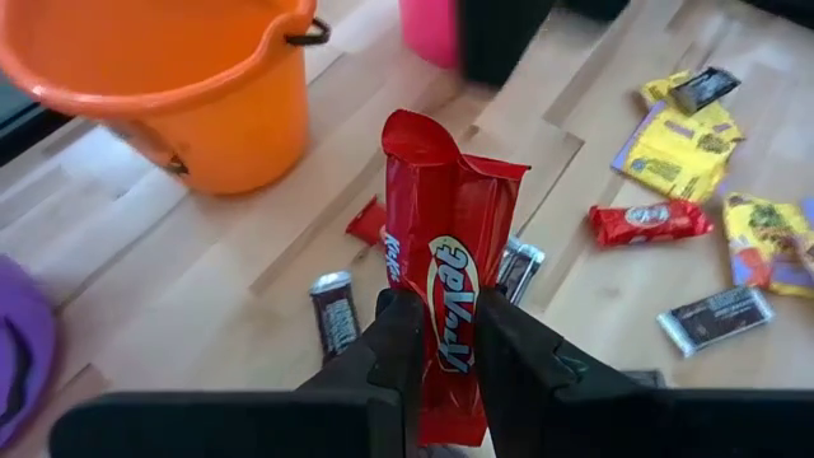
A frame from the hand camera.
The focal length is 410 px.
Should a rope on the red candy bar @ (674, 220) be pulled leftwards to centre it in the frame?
yes
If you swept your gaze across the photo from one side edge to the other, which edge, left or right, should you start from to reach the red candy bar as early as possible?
right
